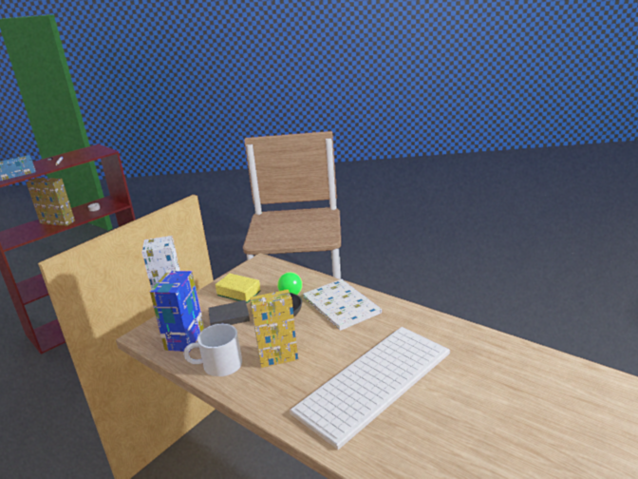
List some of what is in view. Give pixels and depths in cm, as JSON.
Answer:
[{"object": "mug", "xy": [217, 356], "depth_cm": 113.8}, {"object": "box", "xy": [177, 310], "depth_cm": 119.4}]

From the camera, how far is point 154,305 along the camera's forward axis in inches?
47.24

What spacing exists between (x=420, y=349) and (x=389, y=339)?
0.07 meters

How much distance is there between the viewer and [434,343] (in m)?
1.19

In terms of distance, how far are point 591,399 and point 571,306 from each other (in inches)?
65.87

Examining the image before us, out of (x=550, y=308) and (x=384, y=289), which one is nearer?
(x=550, y=308)

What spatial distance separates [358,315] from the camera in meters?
1.31

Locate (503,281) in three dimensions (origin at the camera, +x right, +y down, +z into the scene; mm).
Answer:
(961, 222, 2799)

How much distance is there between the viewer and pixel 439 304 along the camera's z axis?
2.65 metres

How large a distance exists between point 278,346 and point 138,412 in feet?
2.96

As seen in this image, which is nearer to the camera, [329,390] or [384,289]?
[329,390]

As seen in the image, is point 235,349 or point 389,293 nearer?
point 235,349

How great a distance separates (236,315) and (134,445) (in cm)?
82.9

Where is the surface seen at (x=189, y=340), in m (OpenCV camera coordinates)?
(-0.308, 0.241, 1.243)

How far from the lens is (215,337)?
47.85 inches

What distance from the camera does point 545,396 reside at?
3.438 feet

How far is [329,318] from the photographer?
4.330 feet

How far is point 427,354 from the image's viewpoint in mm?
1155
